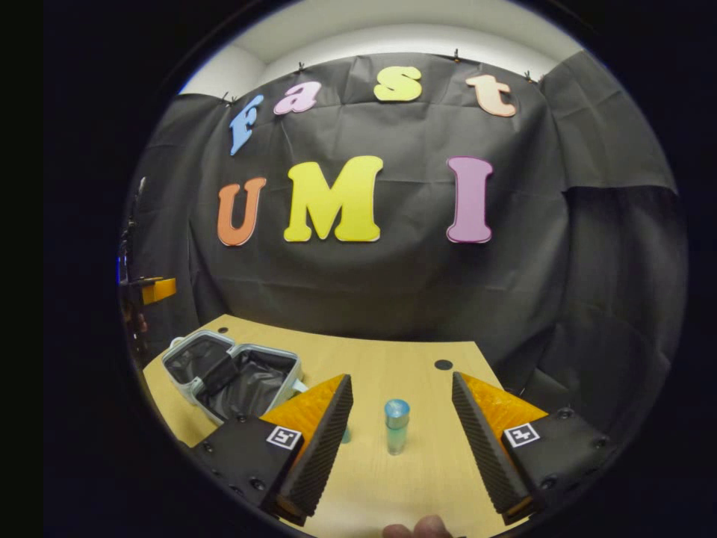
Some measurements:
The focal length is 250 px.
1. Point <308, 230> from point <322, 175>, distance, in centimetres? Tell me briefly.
As the crow flies, point <308, 230> to point <322, 175> is 23.5 cm.
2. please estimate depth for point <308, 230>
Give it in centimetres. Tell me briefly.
Looking through the camera, point <308, 230> is about 87.2 cm away.
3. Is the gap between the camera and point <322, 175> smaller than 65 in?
Yes.
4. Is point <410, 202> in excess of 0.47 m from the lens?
Yes.
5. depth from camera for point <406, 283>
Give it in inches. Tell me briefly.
The distance between the lens and point <406, 283> is 32.1 in.
